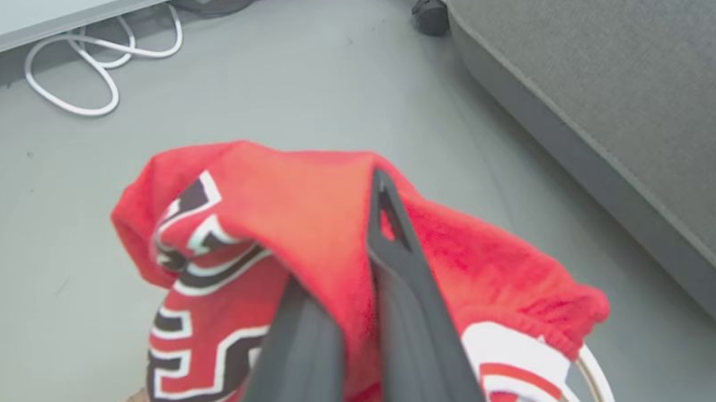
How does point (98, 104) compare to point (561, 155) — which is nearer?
point (561, 155)

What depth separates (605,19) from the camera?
1.142 feet

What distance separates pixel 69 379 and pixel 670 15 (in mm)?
569

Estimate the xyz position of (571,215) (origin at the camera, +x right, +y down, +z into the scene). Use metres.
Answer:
(0.257, 0.018, 0.523)

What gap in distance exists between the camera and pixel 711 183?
33.6 cm

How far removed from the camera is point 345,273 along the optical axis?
0.245ft

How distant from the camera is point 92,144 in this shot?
0.501 m

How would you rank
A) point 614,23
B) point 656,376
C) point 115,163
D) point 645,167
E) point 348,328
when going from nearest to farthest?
point 348,328 < point 614,23 < point 645,167 < point 656,376 < point 115,163

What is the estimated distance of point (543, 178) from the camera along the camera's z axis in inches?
21.46

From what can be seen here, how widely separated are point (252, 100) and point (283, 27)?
0.148 m

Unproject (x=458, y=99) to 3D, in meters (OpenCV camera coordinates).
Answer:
(0.141, -0.142, 0.598)

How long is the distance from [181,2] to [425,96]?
0.373m

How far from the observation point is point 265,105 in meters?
0.554

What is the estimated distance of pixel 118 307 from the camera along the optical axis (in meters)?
0.424

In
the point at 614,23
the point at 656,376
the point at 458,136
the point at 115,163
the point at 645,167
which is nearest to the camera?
the point at 614,23

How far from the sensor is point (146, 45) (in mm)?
580

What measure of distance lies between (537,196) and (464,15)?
0.235 meters

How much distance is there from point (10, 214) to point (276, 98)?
0.310 m

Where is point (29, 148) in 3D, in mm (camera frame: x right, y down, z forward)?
(-367, -59, 490)

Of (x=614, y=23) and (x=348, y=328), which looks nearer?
(x=348, y=328)

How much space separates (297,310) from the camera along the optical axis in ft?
0.229

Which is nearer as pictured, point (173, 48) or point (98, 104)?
point (98, 104)

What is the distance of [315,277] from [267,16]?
647 millimetres
